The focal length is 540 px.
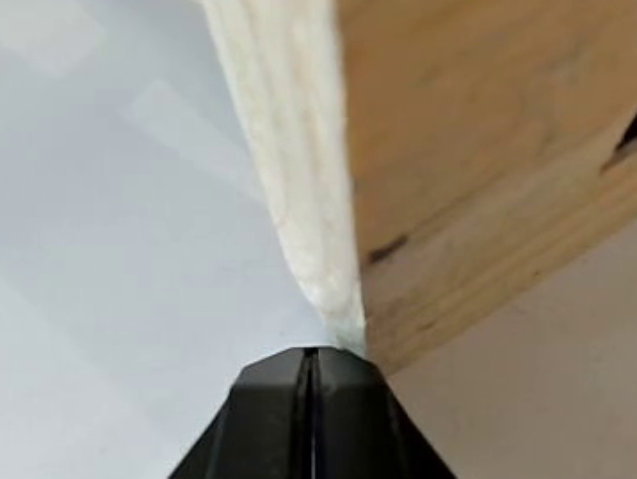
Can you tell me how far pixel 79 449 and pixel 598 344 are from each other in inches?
3.96

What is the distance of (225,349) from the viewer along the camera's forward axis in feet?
0.340

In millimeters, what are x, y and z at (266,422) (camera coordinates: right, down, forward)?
(-7, 23, 65)

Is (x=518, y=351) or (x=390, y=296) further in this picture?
(x=518, y=351)

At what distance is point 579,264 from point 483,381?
3.1 centimetres

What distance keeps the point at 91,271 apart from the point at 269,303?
4.3 cm

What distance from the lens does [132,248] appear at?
12.3cm

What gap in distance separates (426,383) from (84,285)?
77 millimetres

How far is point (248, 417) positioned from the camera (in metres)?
0.066

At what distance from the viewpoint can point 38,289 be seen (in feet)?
0.394

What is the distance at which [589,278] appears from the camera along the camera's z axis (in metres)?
0.109

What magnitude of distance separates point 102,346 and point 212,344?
24 mm

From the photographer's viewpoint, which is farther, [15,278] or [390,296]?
[15,278]

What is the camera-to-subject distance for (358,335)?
85mm

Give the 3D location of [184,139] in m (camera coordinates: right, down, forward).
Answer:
(-0.034, -0.025, 0.142)

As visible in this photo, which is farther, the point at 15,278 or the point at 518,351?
the point at 15,278

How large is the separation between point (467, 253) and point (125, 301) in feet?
0.239

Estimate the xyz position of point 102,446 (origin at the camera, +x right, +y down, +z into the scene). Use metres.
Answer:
(-0.041, 0.039, 0.096)

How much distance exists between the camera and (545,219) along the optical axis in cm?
8.8

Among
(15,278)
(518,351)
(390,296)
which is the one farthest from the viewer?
(15,278)

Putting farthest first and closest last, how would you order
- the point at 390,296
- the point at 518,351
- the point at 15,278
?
the point at 15,278 > the point at 518,351 > the point at 390,296

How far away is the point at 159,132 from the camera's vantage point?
0.477 ft

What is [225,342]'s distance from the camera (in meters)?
0.105
